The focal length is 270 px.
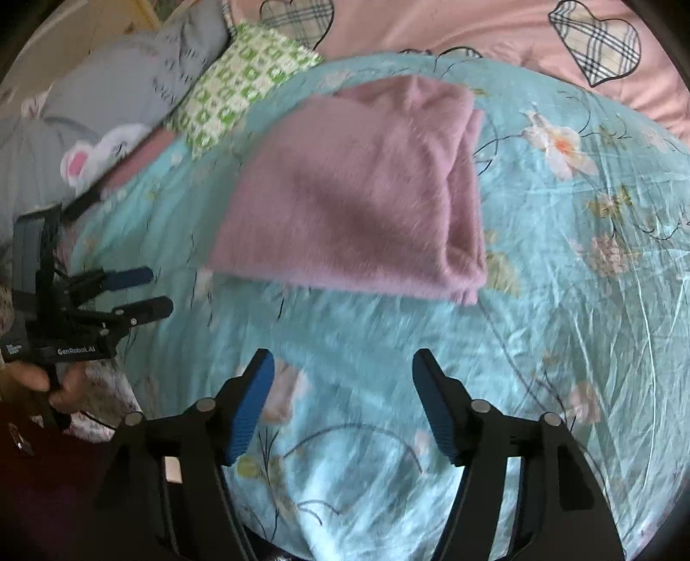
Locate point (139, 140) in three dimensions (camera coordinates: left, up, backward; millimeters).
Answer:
(421, 301, -365)

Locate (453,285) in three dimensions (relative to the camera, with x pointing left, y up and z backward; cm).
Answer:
(-6.6, 0.0, -14.9)

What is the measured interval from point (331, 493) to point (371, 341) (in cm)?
10.9

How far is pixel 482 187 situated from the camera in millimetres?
213

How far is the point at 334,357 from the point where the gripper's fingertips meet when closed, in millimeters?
52

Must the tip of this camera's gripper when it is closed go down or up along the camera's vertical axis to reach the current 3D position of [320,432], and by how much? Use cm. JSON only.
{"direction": "down", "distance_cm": 5.9}

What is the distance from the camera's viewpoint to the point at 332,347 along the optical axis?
0.184m

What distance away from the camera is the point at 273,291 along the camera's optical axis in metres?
0.225

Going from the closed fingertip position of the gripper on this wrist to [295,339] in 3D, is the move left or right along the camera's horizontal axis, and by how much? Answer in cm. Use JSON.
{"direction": "left", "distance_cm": 3.6}

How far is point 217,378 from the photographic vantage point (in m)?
0.201

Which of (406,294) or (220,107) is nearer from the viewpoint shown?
(406,294)

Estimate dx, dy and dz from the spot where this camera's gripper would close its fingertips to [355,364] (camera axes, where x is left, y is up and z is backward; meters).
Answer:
(-0.008, -0.016, -0.044)

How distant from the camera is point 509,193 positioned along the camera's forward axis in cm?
20.4

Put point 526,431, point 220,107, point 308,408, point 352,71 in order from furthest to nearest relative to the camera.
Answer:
point 220,107 → point 352,71 → point 308,408 → point 526,431

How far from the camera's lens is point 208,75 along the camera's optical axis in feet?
1.340

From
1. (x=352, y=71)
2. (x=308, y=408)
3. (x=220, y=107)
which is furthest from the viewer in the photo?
(x=220, y=107)

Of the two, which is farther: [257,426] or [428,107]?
[428,107]

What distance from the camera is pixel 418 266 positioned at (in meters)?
0.157

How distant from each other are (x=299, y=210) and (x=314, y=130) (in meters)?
0.096

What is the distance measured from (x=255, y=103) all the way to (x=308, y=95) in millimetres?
140

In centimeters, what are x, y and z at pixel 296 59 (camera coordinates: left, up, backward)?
(10.0, 49.3, -41.5)

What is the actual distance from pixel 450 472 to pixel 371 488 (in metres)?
0.050

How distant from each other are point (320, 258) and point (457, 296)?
0.101 meters

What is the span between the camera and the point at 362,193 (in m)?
0.183

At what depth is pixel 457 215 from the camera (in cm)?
17.2

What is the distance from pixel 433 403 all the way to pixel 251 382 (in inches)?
2.72
